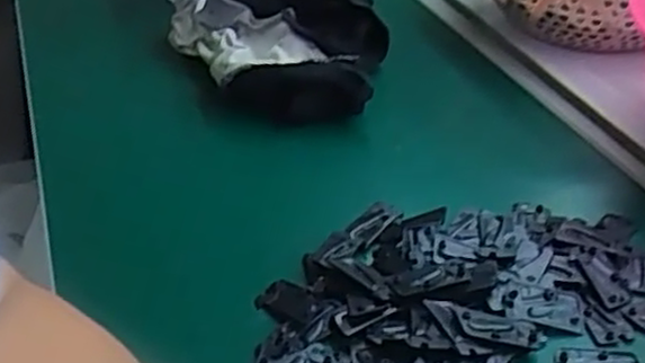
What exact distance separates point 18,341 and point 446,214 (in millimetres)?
208

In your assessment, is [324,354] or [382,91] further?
[382,91]

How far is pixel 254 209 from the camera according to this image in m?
0.55

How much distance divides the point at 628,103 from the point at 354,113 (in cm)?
16.2

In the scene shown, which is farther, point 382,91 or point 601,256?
point 382,91

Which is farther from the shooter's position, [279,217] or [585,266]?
[279,217]

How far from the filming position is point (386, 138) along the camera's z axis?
49.7cm

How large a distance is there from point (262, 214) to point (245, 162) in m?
0.04

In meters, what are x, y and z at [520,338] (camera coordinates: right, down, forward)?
(0.081, 0.064, 0.334)

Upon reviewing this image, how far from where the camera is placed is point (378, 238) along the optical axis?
398 millimetres

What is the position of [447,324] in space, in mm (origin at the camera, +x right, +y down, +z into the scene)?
(52, 59, 338)

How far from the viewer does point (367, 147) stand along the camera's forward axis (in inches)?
19.53

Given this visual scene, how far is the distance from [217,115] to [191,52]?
0.07 metres

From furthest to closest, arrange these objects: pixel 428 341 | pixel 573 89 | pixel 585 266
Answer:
pixel 573 89 → pixel 585 266 → pixel 428 341

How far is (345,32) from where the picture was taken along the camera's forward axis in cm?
53.3

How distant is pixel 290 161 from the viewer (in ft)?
1.67

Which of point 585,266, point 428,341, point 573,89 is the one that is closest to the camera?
point 428,341

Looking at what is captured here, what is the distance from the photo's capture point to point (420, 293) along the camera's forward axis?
0.35 meters

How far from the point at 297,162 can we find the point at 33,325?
0.25 metres

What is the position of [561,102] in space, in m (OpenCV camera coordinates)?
(0.147, -0.049, 0.502)

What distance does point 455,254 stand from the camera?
0.37 meters

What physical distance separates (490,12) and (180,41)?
231mm

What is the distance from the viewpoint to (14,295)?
0.937ft
